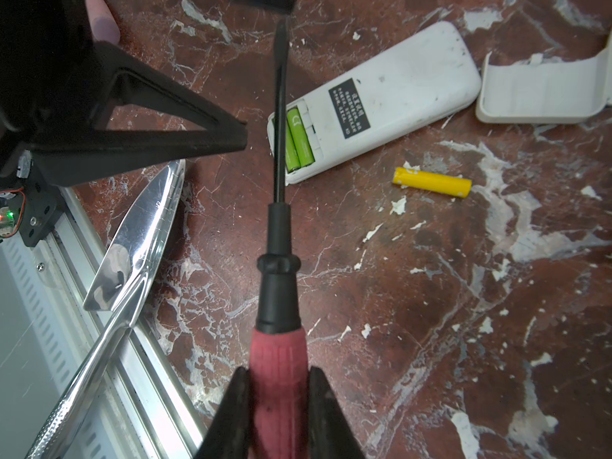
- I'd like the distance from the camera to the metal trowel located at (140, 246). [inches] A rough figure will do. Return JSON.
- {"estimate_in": 9}
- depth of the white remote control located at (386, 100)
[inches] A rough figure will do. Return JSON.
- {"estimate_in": 7}
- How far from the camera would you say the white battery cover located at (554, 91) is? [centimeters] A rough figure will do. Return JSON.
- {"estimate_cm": 17}
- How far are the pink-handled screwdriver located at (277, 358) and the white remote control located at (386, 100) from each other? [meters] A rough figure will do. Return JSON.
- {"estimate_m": 0.16}
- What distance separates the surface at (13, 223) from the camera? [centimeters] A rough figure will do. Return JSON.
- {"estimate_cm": 28}
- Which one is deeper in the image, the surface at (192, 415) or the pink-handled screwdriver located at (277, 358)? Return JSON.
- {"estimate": "surface at (192, 415)"}
